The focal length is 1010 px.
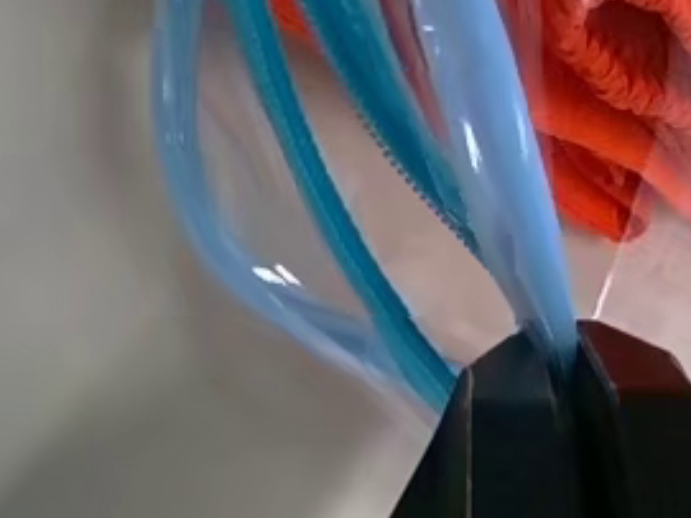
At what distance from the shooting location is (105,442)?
12.0 cm

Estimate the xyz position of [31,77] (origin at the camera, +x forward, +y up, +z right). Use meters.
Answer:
(0.126, 0.021, -0.036)

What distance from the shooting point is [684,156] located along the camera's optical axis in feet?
0.450

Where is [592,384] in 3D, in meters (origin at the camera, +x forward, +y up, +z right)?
(0.078, -0.010, 0.020)

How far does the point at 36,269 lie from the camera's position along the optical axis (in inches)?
4.79

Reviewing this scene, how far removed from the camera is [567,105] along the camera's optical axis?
127mm

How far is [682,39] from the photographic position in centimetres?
12.2

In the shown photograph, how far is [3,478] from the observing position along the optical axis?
0.379ft

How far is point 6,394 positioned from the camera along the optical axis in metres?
0.118

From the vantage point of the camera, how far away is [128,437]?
12.1cm

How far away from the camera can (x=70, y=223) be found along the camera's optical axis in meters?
0.124

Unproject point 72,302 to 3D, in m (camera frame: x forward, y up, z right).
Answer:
(0.122, -0.005, -0.031)
